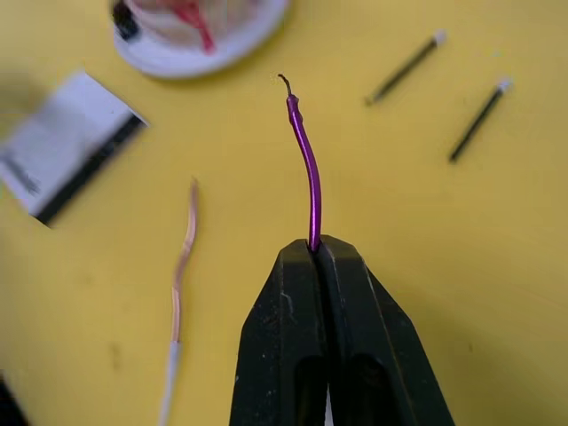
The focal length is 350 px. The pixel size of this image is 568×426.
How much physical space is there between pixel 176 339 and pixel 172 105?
0.468 feet

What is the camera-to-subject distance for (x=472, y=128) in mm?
172

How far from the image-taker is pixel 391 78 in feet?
0.632

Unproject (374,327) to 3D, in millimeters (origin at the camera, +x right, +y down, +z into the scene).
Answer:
(16, 21, 63)

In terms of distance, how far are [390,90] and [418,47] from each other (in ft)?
0.109

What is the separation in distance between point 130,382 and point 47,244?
0.325 ft

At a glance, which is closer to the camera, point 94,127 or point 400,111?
point 400,111

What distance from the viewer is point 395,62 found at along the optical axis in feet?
0.642

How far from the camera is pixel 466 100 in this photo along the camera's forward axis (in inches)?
7.00

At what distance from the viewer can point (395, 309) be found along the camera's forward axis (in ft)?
0.228

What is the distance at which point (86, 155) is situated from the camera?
0.217 meters

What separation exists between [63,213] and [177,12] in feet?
0.438

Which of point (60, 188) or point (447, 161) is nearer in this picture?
point (447, 161)

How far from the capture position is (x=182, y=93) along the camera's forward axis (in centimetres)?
22.3

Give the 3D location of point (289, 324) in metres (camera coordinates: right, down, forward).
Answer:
(0.001, 0.020, 0.063)

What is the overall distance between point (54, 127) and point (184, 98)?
0.094m

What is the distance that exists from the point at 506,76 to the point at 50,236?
269mm

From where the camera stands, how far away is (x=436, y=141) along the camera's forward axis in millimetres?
174

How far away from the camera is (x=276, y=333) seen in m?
0.063

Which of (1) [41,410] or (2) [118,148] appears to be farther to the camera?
(2) [118,148]

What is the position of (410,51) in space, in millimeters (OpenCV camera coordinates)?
(72, -92, 196)
